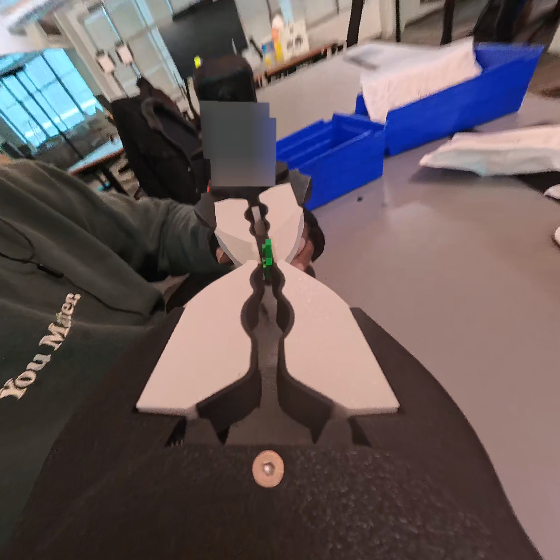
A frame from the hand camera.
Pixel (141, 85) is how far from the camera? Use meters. Roughly 2.918 metres
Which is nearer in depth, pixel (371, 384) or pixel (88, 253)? Pixel (371, 384)
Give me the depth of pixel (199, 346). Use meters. Roughly 0.079 metres
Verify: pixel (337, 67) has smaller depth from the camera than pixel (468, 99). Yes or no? No
